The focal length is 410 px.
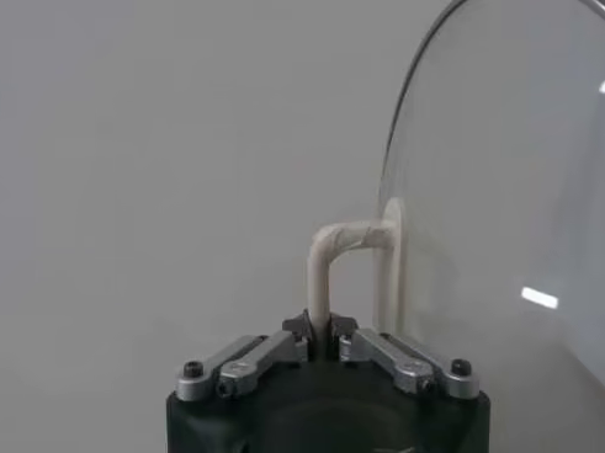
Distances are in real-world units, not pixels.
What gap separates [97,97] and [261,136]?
23.1cm

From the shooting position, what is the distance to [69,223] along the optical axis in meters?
0.568

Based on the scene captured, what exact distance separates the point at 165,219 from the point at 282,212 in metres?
0.164

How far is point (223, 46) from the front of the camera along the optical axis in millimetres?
515

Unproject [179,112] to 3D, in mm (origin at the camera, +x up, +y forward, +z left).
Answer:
(151, 532, 163)

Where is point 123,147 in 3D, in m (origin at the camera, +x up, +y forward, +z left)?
(0.108, 0.546, 0.244)

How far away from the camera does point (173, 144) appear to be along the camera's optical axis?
1.771ft

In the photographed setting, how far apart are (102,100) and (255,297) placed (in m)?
0.338

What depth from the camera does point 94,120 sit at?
544mm

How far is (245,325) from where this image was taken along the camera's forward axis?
0.560m

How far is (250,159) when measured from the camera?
0.533m

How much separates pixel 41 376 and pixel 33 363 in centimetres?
2.1

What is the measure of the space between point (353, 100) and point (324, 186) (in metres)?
0.114

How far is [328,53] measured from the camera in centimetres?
50.5

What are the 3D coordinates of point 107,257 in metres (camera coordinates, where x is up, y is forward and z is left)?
(-0.045, 0.571, 0.278)

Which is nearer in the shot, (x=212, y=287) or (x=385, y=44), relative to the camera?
(x=385, y=44)

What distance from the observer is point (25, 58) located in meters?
0.538

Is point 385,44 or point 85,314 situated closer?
point 385,44

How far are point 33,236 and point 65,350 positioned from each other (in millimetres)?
170

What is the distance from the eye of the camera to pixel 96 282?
57.5 cm
